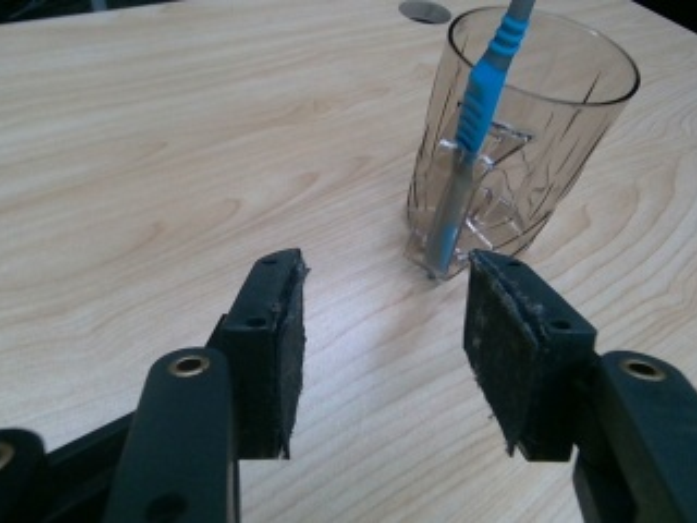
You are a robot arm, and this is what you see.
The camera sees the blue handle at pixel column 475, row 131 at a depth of 159 mm.
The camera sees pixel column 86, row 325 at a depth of 197 mm.
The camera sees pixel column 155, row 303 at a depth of 208 mm.
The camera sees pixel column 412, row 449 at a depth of 184 mm.
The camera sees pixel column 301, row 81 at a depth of 335 mm.
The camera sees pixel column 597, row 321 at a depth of 235 mm.
